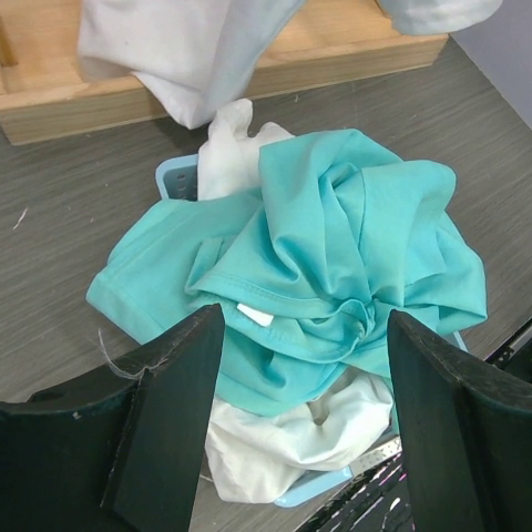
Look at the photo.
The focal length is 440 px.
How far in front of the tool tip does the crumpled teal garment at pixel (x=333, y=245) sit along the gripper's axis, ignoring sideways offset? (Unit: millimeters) Around 108 mm.
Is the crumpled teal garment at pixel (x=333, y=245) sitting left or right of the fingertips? Right.
